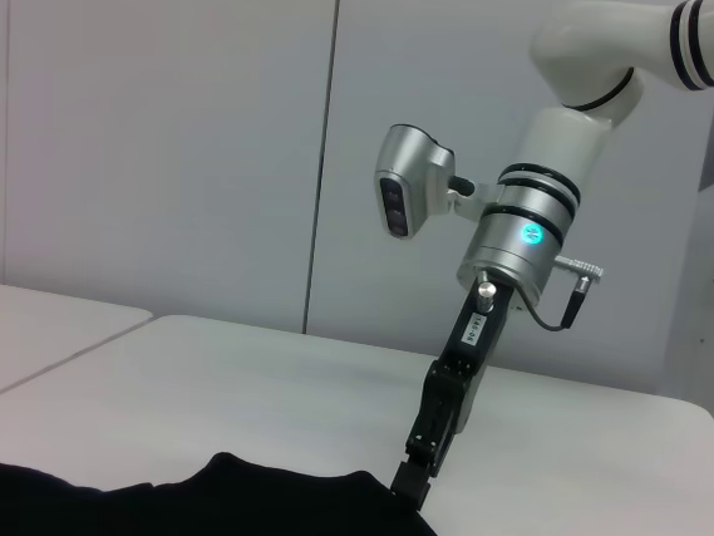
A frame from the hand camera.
dist the grey wall at (x=163, y=137) to the point at (x=55, y=43) (inches) ... 6.6
estimated depth of the grey wall at (x=163, y=137) (inches) ... 35.1
the point at (x=600, y=349) observed depth (inches) ... 33.0
farther from lens, the point at (x=362, y=201) or the point at (x=291, y=530) ... point at (x=362, y=201)
the point at (x=378, y=121) depth from viewpoint (inches) ... 33.2
measured depth of the point at (x=427, y=116) (inches) ... 32.8
